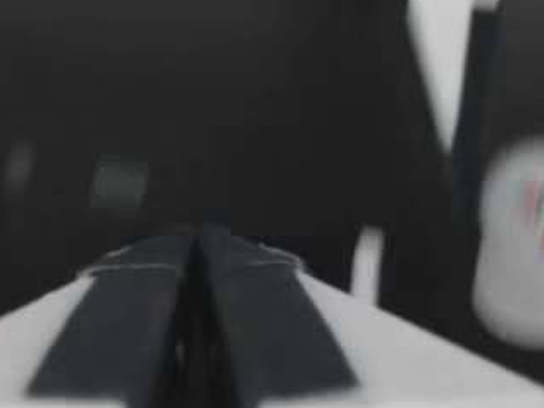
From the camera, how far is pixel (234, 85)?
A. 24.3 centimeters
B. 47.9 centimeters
B
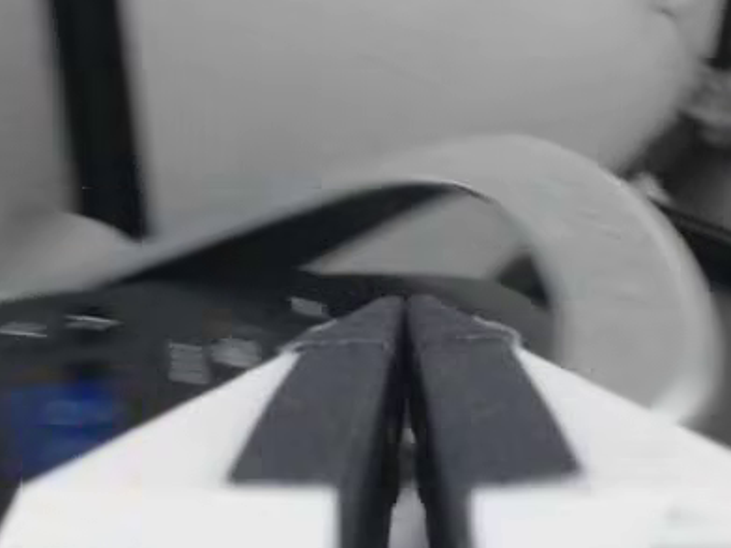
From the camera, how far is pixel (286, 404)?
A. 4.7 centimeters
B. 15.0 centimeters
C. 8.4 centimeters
C
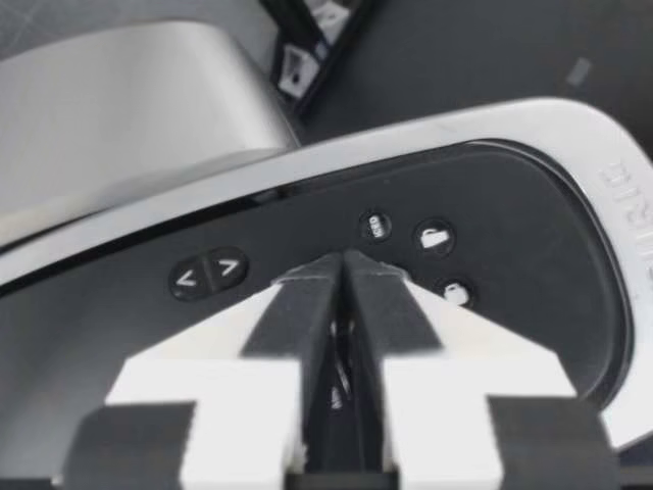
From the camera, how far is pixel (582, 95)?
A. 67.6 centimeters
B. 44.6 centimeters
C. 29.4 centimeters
B
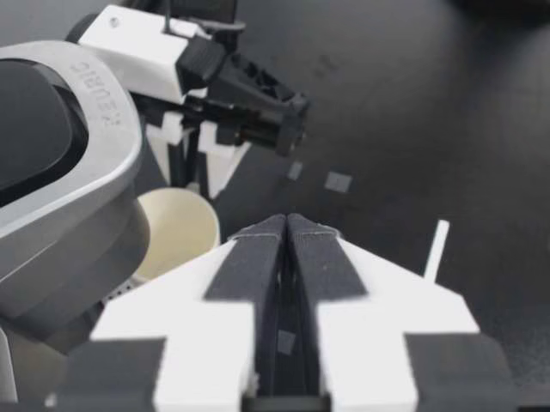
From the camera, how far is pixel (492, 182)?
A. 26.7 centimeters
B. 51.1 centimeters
B
